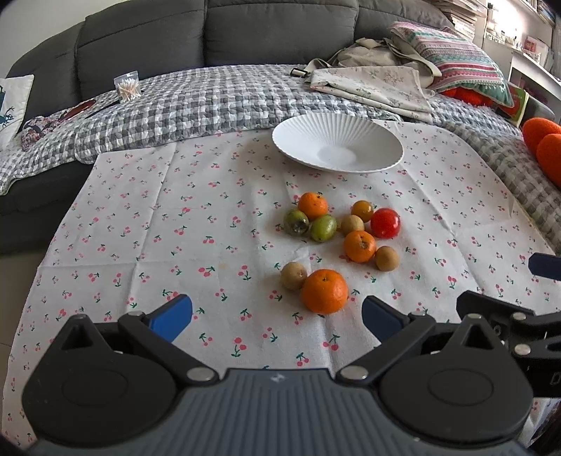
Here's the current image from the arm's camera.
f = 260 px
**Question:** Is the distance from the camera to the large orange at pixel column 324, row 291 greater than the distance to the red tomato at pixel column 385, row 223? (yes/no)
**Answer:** no

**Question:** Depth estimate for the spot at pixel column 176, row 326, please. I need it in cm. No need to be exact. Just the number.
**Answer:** 12

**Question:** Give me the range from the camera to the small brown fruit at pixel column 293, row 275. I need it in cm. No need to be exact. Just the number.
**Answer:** 24

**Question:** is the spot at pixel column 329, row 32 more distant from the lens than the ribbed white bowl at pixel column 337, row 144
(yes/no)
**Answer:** yes

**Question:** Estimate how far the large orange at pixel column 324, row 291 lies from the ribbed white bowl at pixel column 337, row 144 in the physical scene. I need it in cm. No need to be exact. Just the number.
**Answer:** 32

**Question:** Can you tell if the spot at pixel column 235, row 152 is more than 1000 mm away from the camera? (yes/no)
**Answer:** no

